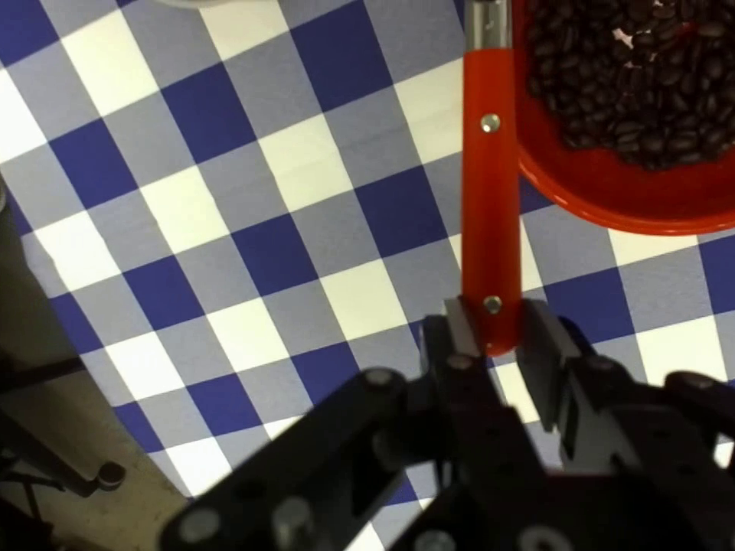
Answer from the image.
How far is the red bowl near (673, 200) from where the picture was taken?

249 mm.

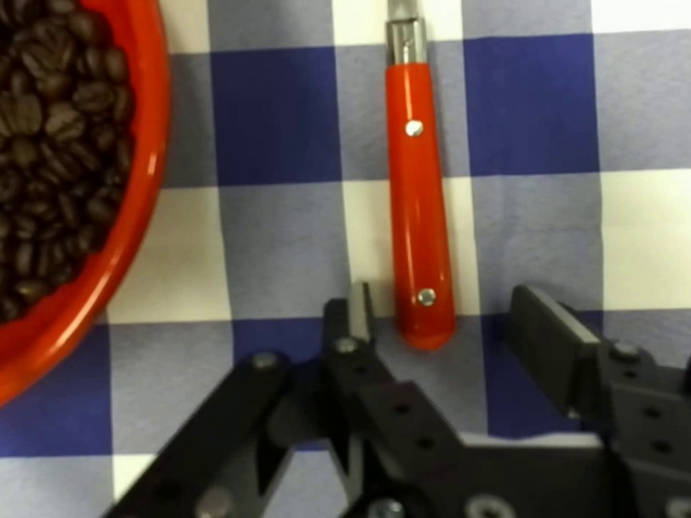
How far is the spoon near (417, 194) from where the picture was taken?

156 mm.

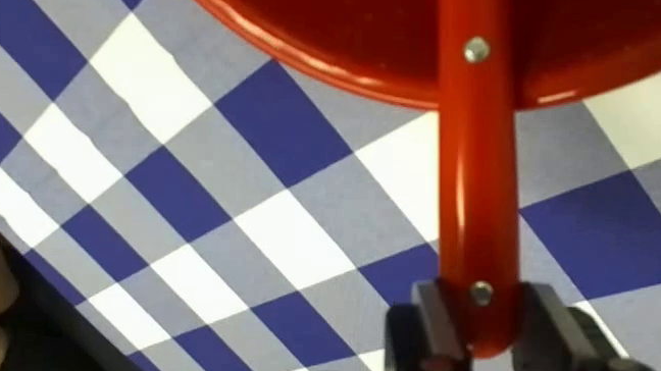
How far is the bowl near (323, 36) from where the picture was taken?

179 mm.

